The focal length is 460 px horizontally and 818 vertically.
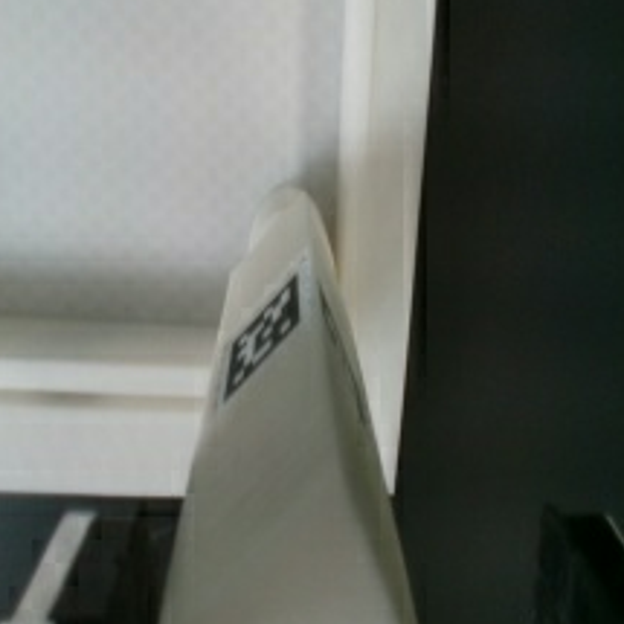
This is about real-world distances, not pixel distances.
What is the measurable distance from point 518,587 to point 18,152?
9.92 inches

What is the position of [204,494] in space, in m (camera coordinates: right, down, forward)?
(-0.019, 0.018, 0.080)

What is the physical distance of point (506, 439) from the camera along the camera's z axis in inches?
8.62

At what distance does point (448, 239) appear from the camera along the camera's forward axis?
0.20 metres

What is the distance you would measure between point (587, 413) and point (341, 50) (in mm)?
154

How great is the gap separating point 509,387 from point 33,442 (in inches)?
7.82

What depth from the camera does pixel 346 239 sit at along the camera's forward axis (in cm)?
16.6

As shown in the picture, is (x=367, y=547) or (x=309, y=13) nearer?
(x=367, y=547)

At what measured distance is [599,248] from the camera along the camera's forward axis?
20.5cm

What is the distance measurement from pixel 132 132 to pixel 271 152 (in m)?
0.05

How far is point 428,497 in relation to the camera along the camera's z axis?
0.22 meters

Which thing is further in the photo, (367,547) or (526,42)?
(526,42)

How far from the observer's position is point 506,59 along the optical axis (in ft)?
0.61

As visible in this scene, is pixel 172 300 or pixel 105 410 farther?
pixel 172 300

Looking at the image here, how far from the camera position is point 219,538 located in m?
0.07

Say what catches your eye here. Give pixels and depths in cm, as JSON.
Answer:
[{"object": "tabletop", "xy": [132, 158], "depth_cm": 17.8}]

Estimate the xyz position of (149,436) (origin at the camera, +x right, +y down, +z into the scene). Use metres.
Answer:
(-0.060, 0.026, 0.172)

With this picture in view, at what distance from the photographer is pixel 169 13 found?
0.17 metres
